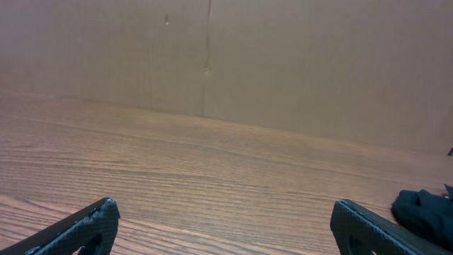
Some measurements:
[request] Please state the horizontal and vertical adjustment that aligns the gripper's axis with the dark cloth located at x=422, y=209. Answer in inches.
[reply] Right by 12.5 in / down by 8.0 in.
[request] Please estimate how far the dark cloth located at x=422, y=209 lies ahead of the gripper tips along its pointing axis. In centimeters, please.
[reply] 20.9 cm.
